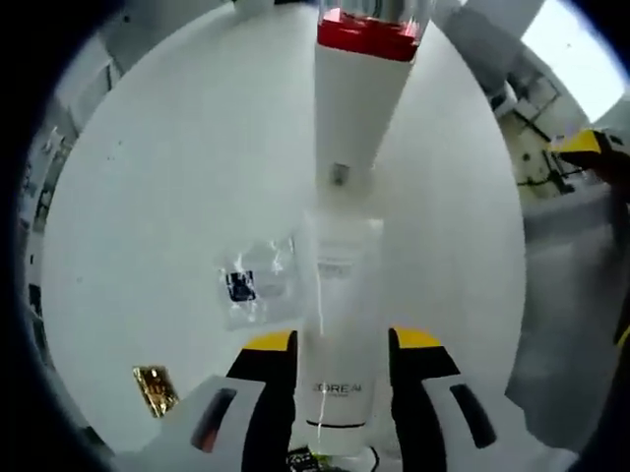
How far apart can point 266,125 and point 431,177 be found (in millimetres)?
173

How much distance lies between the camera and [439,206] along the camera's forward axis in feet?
0.569

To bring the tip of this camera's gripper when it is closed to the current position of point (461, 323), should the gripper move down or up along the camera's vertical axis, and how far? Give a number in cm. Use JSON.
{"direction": "down", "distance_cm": 2.1}

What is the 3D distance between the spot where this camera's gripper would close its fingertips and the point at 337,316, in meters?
0.023

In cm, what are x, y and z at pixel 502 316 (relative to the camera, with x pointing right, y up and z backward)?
(17.3, -7.6, -15.5)

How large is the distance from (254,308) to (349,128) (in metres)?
0.136

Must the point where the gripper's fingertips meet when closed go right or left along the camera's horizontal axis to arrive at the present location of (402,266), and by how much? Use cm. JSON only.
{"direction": "right", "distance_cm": 5.5}

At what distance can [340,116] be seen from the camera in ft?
0.274

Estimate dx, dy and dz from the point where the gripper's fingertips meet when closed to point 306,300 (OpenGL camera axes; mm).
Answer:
(-18, 8, -24)

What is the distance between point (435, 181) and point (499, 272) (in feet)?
0.382

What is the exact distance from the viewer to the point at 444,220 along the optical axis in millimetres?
171

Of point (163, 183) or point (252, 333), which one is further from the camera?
point (163, 183)

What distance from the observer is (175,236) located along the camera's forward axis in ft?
0.491

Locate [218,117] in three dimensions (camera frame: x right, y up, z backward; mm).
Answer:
(-136, 145, -182)

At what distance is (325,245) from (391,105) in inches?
4.29

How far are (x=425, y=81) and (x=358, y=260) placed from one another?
29.2 cm

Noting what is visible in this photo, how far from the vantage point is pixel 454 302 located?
0.155m

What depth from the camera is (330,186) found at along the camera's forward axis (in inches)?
6.66

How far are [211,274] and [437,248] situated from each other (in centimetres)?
19.0

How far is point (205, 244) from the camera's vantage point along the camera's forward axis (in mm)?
151

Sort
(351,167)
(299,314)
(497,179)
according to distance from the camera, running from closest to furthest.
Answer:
(351,167)
(299,314)
(497,179)

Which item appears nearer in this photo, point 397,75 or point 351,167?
point 397,75

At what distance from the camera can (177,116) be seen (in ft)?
0.596

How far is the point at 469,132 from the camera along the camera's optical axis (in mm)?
204

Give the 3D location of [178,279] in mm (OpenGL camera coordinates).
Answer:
(-136, -33, -142)

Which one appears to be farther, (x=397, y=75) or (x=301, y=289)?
(x=301, y=289)

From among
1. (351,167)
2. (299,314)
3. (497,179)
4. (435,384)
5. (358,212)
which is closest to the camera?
(435,384)
